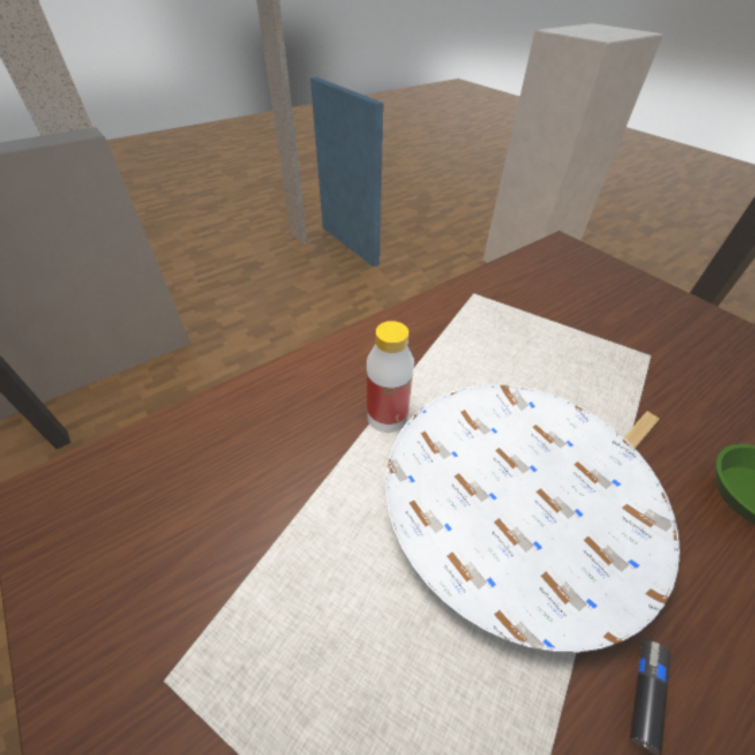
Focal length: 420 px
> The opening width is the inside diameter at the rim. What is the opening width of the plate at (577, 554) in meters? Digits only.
0.260
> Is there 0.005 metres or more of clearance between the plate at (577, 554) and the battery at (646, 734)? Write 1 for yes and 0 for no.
1
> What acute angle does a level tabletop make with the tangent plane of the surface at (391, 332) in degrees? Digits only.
0
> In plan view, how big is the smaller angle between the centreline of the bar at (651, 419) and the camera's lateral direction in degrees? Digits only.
42
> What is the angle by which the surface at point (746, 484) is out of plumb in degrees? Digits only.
90
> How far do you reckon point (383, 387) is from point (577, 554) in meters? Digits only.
0.228
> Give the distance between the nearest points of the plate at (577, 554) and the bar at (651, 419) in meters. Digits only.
0.015
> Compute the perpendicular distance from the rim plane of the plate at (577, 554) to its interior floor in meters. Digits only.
0.018
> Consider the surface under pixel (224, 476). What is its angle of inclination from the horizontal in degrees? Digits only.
0
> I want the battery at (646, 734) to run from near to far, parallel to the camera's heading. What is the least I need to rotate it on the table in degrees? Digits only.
30
